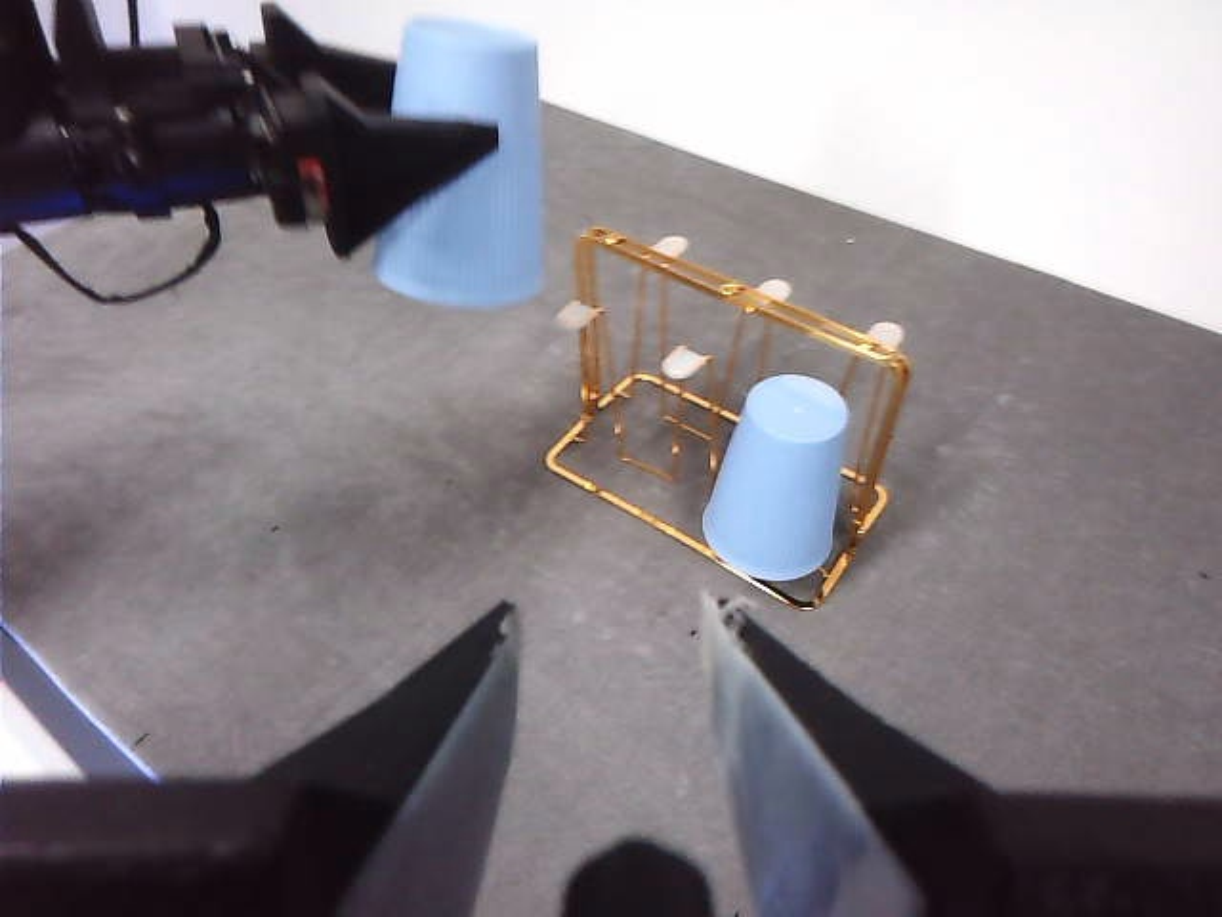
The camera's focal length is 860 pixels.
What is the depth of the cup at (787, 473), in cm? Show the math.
Actual span ≈ 12.3 cm
Edges: (752, 574), (820, 383)
Span in pixels = √((820 − 752)² + (574 − 383)²) = 203 px
Depth = focal length × actual span / span in pixels = 860 × 12.3 / 203 = 52.1 cm
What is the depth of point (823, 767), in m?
0.084
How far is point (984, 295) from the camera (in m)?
0.776
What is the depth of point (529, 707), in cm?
50.7
